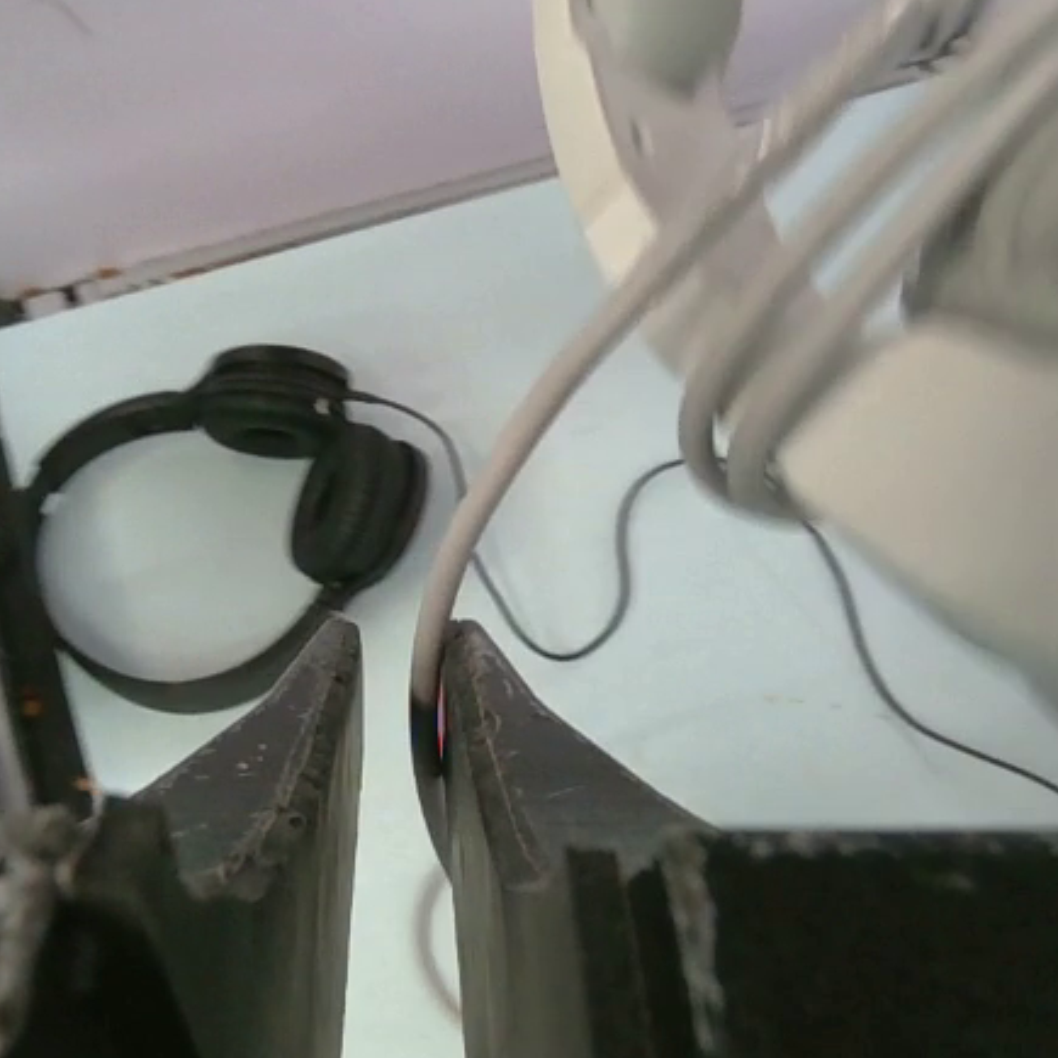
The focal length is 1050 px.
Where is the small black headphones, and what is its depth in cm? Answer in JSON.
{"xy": [268, 397], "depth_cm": 45.0}
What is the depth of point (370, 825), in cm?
40.2
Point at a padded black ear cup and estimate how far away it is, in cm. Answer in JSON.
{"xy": [368, 475], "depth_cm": 41.9}
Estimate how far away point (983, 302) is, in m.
0.08
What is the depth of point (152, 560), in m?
0.47
